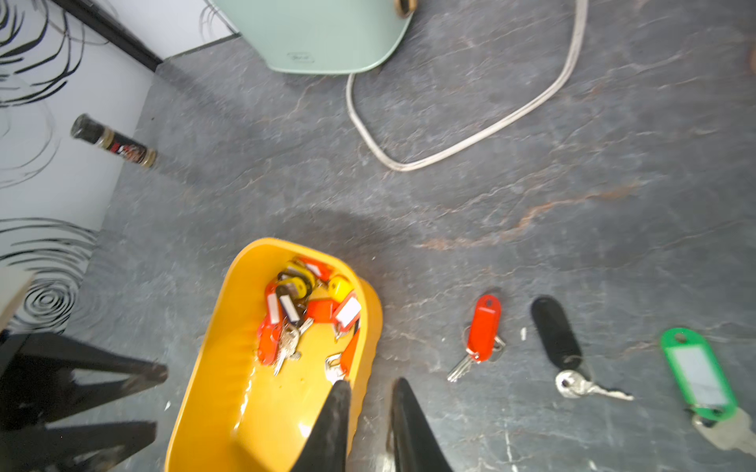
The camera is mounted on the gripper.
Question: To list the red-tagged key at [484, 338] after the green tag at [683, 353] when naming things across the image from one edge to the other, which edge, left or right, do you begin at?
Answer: Right.

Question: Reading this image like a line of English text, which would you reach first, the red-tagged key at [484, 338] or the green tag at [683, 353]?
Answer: The red-tagged key.

